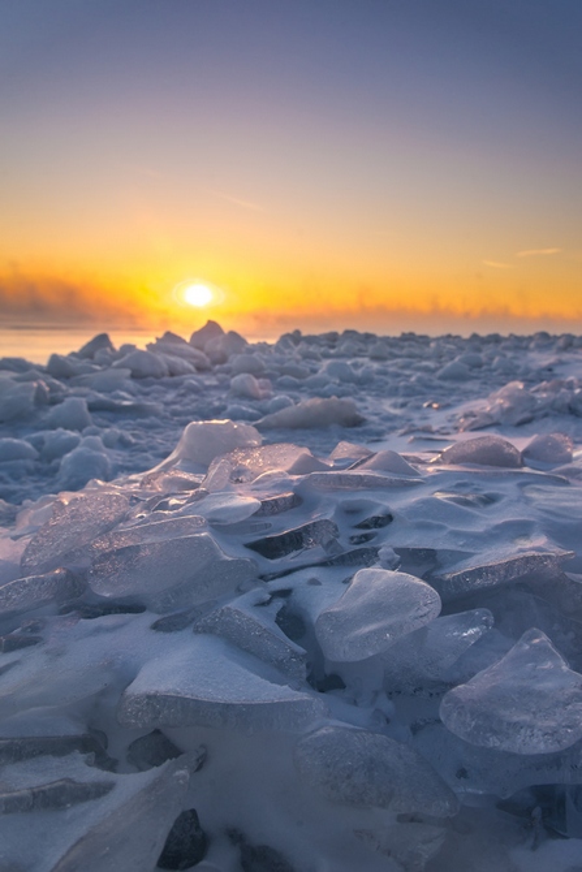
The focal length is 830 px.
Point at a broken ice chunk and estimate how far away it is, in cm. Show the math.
Location: (214, 693)
Edges: (130, 685), (323, 706)
Apparent size = √((323 - 130)² + (706 - 685)²) = 194 px
True size ≈ 30.3 cm
Distance = focal length · true size / apparent size = 830 · 30.3 / 194 = 129.6 cm
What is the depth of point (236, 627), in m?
1.48
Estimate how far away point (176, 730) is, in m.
1.31
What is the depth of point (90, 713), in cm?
138.3
